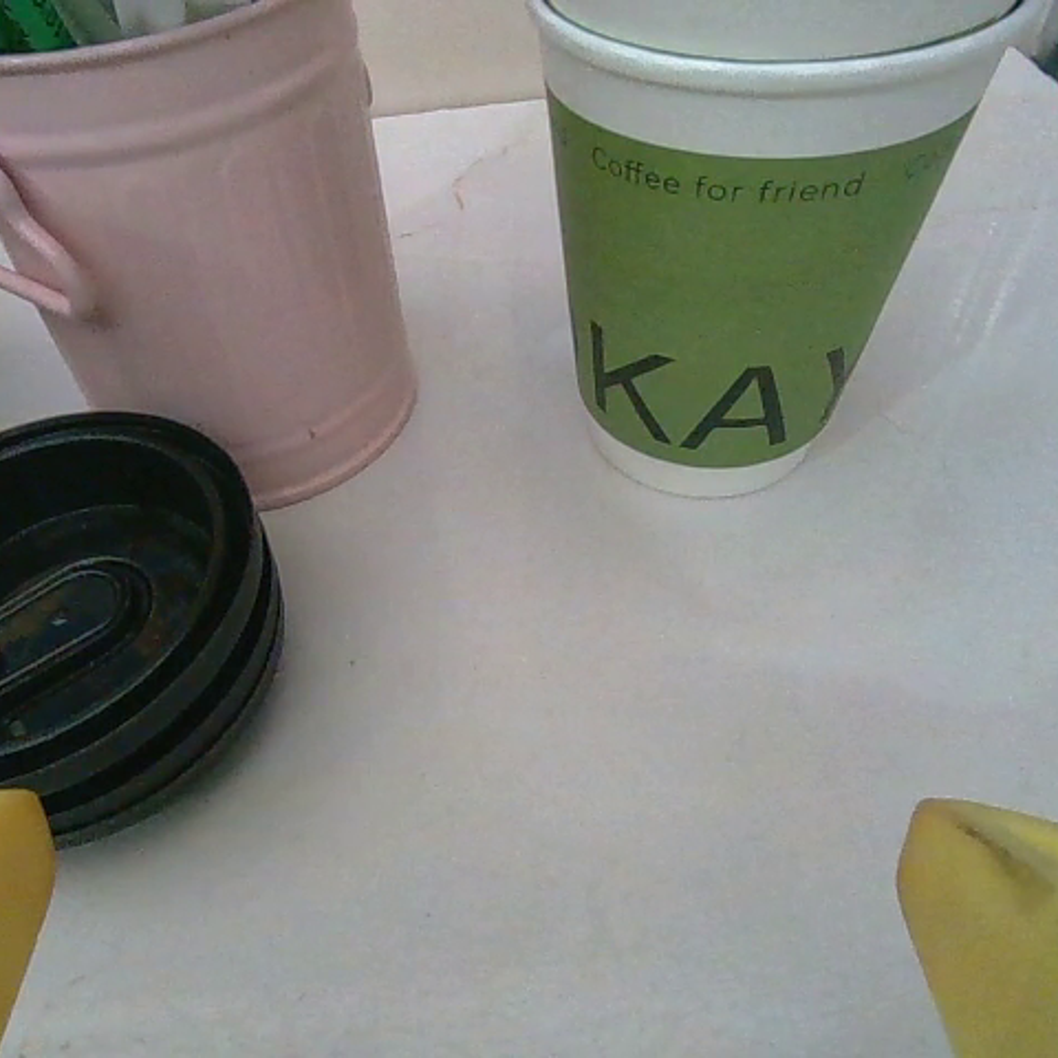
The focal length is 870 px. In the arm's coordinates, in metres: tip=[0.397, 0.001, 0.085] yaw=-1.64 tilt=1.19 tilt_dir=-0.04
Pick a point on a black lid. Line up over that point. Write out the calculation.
Black lid: at (51, 618)
Where the gripper would land: (508, 1004)
Gap right in the picture ≈ -0.092 m
Gap up in the picture ≈ 0.069 m
Picture right, in the arm's axes = (cos(yaw), sin(yaw)) = (cos(-1.64), sin(-1.64)) = (-0.069, -0.998)
Picture up, in the arm's axes = (-sin(yaw), cos(yaw)) = (0.998, -0.069)
Move = gap right × picture right + gap up × picture up = -0.092 × (-0.069, -0.998) + 0.069 × (0.998, -0.069) = (0.075, 0.087) m
Target = tip + move = (0.397, 0.001) + (0.075, 0.087) = (0.472, 0.088) m
Length of the move = √(0.075² + 0.087²) = 0.115 m
Lined up before the move (within 0.02 m)? 0.115 ≥ 0.02, so no
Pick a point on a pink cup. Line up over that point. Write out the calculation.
Pink cup: at (177, 181)
Where the gripper would land: (508, 1004)
Gap right in the picture ≈ -0.054 m
Gap up in the picture ≈ 0.119 m
Picture right, in the arm's axes = (cos(yaw), sin(yaw)) = (cos(-1.64), sin(-1.64)) = (-0.069, -0.998)
Picture up, in the arm's axes = (-sin(yaw), cos(yaw)) = (0.998, -0.069)
Move = gap right × picture right + gap up × picture up = -0.054 × (-0.069, -0.998) + 0.119 × (0.998, -0.069) = (0.122, 0.046) m
Target = tip + move = (0.397, 0.001) + (0.122, 0.046) = (0.519, 0.047) m
Length of the move = √(0.122² + 0.046²) = 0.130 m
Lined up before the move (within 0.02 m)? 0.130 ≥ 0.02, so no
